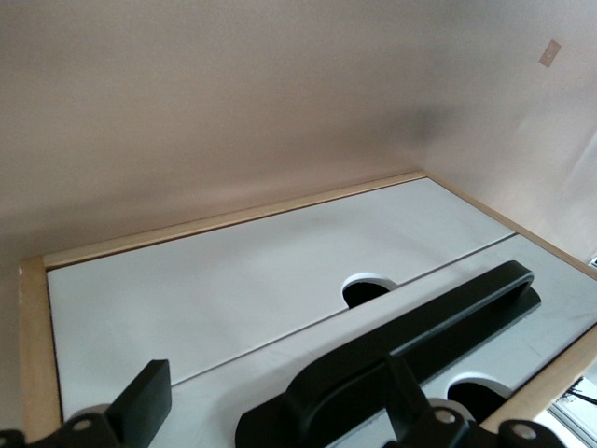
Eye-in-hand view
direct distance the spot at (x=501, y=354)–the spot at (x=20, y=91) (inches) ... 10.8
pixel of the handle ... (x=420, y=330)
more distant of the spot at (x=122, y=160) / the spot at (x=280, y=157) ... spot at (x=280, y=157)
